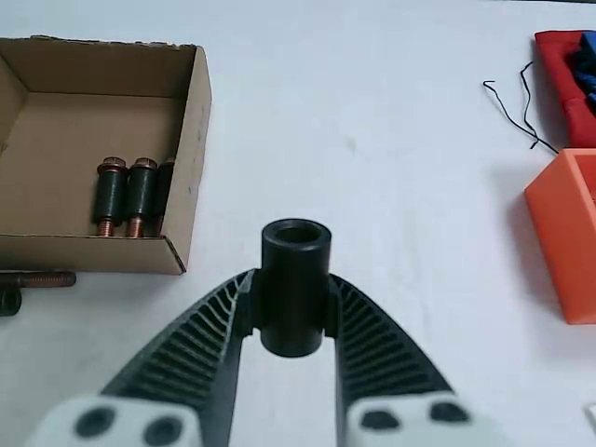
Input: Give me the depth of the loose bolt seen at [37, 277]. (in cm)
Output: The depth is 25.7cm.
Input: Of the point at [459, 152] and the upright black sleeve seen at [295, 280], which lies nearer to the camera?
Output: It looks like the upright black sleeve seen at [295, 280] is nearer.
Input: Which is farther out, the point at [208, 197] or the point at [399, 99]?
Output: the point at [399, 99]
Input: what is distance of the point at [216, 84] to the camera
(in cm)
Output: The depth is 35.7cm.
Input: I wonder if the point at [47, 249] is further away from the camera than the point at [535, 66]. Answer yes or no.
Output: no
Input: Distance of the point at [68, 84] from the lens? (in cm)
Output: Roughly 32.5cm.
Input: what's the real distance the upright black sleeve seen at [295, 280] to the loose bolt seen at [37, 277]
(in cm)
Output: Just about 21.0cm.
